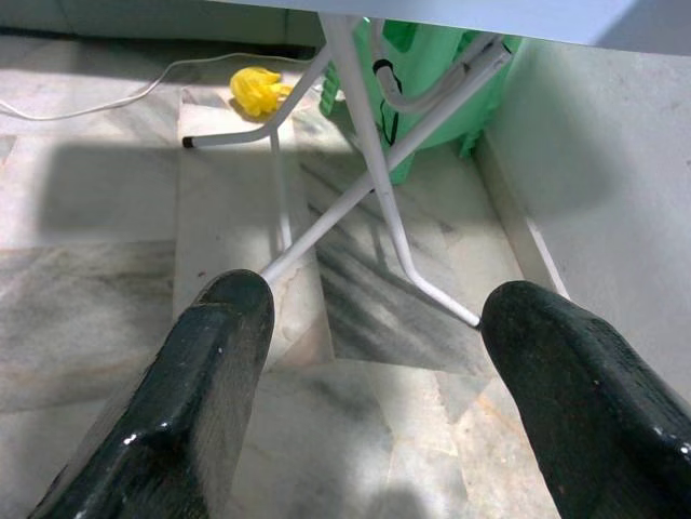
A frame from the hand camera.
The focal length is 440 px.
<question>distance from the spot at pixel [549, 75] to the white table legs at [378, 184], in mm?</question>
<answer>610</answer>
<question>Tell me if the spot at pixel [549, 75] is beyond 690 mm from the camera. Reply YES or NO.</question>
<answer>YES</answer>
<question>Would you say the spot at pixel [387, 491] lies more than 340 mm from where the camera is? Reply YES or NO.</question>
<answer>YES</answer>
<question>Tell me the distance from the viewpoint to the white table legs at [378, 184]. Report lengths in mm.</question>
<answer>608</answer>
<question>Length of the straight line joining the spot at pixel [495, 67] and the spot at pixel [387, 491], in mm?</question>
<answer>671</answer>
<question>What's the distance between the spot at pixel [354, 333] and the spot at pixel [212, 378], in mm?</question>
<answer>835</answer>
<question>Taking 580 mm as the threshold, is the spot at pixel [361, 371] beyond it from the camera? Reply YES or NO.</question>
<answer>YES</answer>
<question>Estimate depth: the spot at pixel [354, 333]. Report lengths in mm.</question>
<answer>885</answer>
